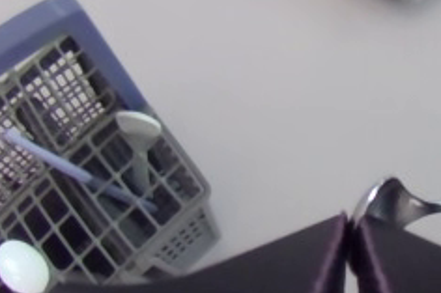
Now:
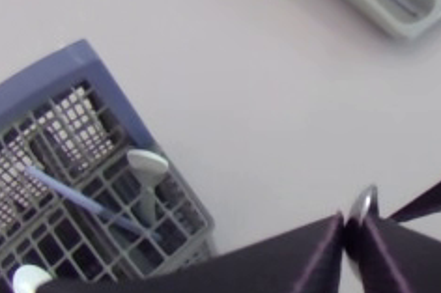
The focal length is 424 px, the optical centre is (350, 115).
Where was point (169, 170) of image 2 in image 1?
[161, 134]
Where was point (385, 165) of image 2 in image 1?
[391, 129]
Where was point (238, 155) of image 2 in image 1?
[237, 120]
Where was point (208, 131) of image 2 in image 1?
[205, 95]
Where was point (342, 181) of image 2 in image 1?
[347, 146]
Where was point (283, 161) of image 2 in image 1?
[284, 125]
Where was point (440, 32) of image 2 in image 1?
out of view
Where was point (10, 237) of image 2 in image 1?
out of view
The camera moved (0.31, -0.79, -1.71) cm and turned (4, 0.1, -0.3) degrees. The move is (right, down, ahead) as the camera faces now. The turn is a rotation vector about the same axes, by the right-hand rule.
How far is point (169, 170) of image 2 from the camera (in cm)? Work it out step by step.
Match in image 1: (161, 134)
Lens distortion: too large to triangulate
Depth ≈ 22.5 cm
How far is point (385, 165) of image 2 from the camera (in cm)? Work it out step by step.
Match in image 1: (391, 129)
Lens distortion: small
Without the rotation = (391, 129) rotated by (-4, -0.1, 0.3) degrees = (390, 159)
Disparity in y = 159 - 165 = -6 px, too small to triangulate
Depth ≈ 39.4 cm
